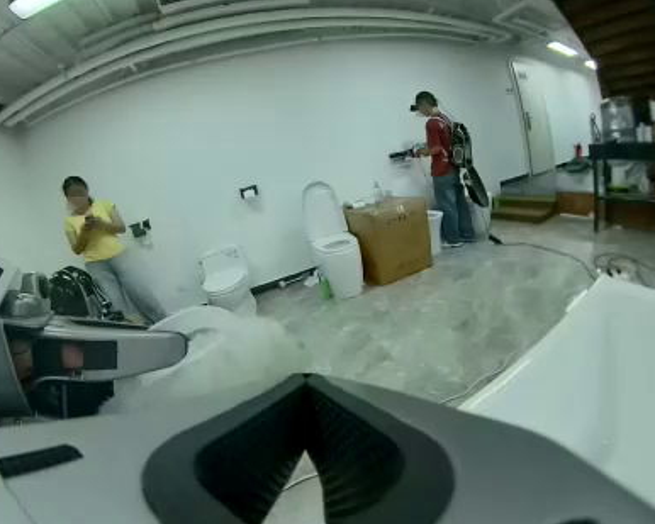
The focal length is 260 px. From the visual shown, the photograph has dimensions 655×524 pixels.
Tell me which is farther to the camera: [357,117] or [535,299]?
[357,117]

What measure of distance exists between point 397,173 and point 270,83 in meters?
1.679

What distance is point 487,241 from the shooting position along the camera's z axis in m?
2.459

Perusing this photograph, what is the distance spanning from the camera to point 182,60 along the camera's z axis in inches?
68.22

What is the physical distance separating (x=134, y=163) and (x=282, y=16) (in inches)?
73.20

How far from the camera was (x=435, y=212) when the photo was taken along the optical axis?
2424 mm

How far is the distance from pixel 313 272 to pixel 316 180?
950 millimetres

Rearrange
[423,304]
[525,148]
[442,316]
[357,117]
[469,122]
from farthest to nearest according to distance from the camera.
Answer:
[525,148]
[469,122]
[357,117]
[423,304]
[442,316]

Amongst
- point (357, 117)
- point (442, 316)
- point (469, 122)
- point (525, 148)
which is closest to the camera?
point (442, 316)

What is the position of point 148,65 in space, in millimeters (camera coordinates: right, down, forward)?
(-1577, -1772, 1619)

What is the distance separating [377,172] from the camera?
2736mm

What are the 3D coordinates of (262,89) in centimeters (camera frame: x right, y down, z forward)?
(-60.8, -167.4, 213.0)

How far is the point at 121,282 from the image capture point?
162.6 cm

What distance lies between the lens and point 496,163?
11.101 feet

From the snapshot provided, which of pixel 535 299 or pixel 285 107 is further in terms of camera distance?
pixel 285 107

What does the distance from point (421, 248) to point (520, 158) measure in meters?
3.220

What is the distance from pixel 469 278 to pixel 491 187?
2378mm

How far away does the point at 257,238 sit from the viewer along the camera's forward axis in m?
2.437

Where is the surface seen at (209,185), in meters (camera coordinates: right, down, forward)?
(-1.086, -0.708, 2.165)

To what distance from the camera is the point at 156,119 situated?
6.058 feet

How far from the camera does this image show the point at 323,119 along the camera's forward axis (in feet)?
7.892

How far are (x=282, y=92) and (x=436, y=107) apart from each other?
1.513 m

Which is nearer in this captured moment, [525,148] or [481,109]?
[481,109]
